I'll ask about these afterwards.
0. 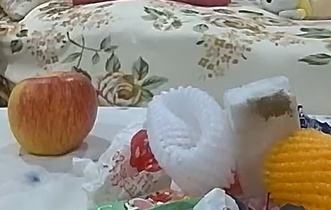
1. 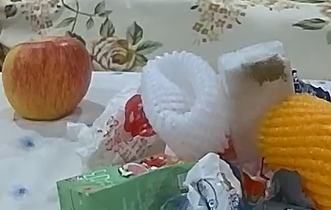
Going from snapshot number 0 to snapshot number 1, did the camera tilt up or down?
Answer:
Down
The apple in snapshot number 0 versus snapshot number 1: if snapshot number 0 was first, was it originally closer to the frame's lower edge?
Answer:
Yes
